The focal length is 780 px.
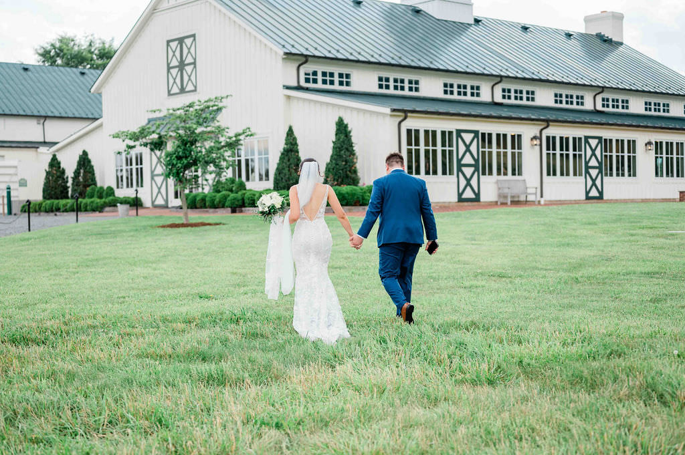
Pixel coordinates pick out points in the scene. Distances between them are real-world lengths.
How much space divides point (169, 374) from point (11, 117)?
43364 millimetres

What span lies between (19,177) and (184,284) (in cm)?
3487

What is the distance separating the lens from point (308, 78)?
2953 centimetres

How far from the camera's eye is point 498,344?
5969 millimetres

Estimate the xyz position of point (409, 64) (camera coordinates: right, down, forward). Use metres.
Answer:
(2.66, -6.47, 31.00)

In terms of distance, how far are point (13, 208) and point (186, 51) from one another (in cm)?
1445

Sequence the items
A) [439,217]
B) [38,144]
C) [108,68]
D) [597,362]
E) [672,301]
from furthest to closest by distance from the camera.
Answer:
[38,144], [108,68], [439,217], [672,301], [597,362]

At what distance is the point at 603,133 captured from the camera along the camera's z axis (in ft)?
107

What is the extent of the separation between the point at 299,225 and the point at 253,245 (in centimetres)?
873

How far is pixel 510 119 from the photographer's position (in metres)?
29.2

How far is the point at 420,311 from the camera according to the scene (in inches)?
310

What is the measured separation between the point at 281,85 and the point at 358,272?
18350 mm

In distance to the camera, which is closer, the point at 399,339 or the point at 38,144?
the point at 399,339

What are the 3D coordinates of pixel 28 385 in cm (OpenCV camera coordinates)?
(-211, 106, 525)

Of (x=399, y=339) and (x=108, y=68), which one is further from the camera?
(x=108, y=68)

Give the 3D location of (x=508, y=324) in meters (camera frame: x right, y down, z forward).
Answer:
(1.46, 0.85, 6.87)

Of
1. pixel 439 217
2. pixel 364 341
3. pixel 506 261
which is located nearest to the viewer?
pixel 364 341

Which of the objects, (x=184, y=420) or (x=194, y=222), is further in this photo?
(x=194, y=222)

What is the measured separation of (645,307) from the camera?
7.75 m

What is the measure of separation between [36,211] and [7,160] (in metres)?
8.25

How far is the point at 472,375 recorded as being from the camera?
5125 mm

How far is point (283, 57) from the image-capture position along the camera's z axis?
28.2 metres

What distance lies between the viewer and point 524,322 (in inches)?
275
